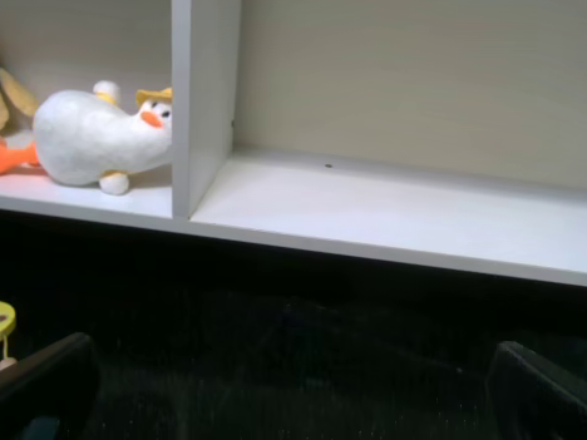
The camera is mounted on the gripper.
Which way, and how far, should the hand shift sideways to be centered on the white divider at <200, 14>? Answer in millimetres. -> Left 81 mm
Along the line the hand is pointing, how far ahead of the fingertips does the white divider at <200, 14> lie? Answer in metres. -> Roughly 0.237 m
